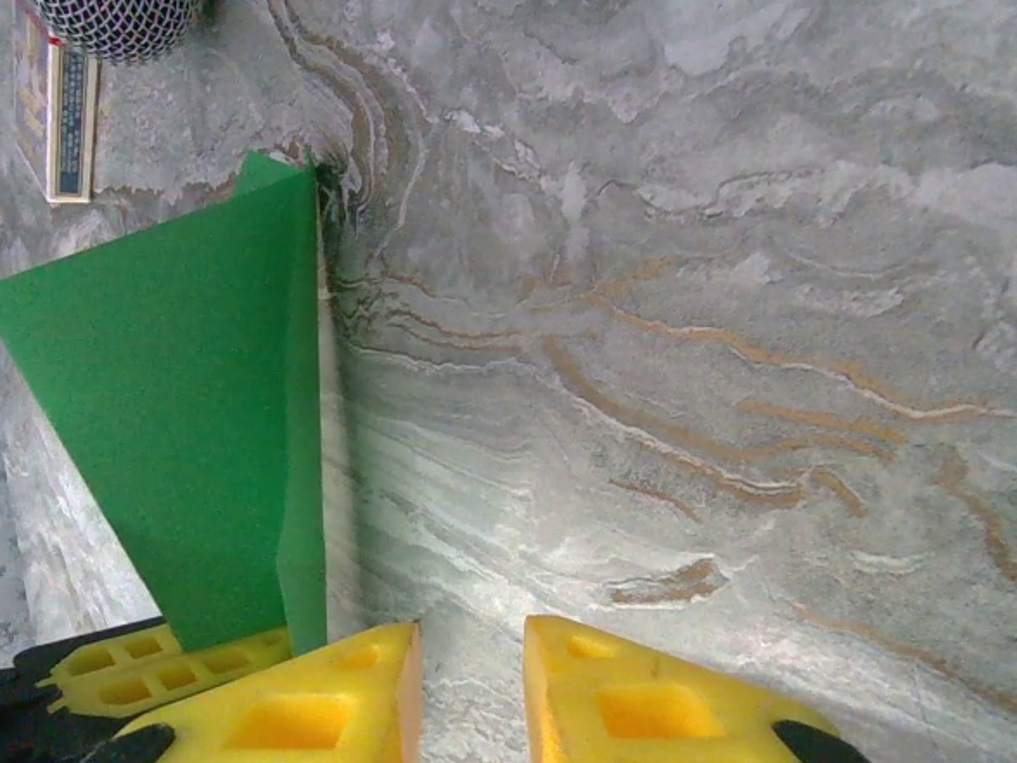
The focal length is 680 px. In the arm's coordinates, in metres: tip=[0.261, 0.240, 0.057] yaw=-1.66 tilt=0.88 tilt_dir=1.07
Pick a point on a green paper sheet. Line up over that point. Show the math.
Green paper sheet: at (170, 412)
Spot straight below the gripper: (647, 569)
Gap right in the image ≈ -0.101 m
Gap up in the image ≈ 0.024 m
Image right, in the arm's axes = (cos(yaw), sin(yaw)) = (cos(-1.66), sin(-1.66)) = (-0.089, -0.996)
Image up, in the arm's axes = (-sin(yaw), cos(yaw)) = (0.996, -0.089)
Move = gap right × image right + gap up × image up = -0.101 × (-0.089, -0.996) + 0.024 × (0.996, -0.089) = (0.033, 0.098) m
Target = tip + move = (0.261, 0.240) + (0.033, 0.098) = (0.294, 0.338) m
Distance to move = √(0.033² + 0.098²) = 0.103 m
Already lined up (within 0.02 m)? 0.103 ≥ 0.02, so no
